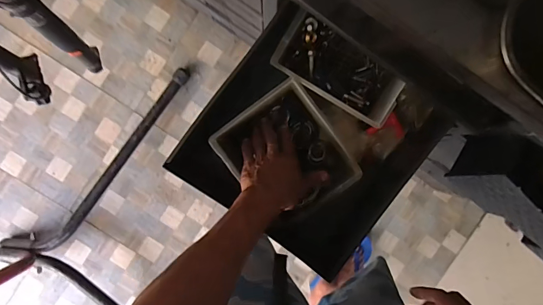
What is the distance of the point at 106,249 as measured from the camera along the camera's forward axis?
49.97 inches

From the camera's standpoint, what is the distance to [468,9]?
0.385 meters

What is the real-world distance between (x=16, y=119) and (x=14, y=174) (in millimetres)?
176

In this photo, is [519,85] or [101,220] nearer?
[519,85]

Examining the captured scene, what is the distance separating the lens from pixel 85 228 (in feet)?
4.114

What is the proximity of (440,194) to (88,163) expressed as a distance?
1185 millimetres

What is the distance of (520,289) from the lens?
1261 mm

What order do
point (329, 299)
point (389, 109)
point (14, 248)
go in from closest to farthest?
1. point (389, 109)
2. point (329, 299)
3. point (14, 248)

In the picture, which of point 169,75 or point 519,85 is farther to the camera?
point 169,75

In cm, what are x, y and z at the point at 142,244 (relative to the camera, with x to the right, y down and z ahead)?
(-43.1, 30.9, 126.5)

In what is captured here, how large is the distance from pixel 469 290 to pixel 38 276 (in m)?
1.455

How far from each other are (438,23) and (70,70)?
1.168 metres

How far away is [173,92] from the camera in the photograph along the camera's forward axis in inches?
47.39

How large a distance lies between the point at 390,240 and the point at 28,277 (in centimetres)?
122.2

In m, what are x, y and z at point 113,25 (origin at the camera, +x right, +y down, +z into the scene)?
(-0.503, -0.405, 1.202)

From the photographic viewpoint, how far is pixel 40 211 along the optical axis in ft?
4.112

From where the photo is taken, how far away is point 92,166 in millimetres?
1248

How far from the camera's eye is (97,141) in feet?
4.102

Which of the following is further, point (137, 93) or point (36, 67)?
point (137, 93)

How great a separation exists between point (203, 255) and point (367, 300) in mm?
410

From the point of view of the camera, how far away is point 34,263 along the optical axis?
1.129 metres

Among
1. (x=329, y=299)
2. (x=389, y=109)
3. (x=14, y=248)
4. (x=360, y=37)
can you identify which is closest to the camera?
(x=360, y=37)

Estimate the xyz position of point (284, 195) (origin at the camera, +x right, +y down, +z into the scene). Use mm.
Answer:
(19, 61, 522)
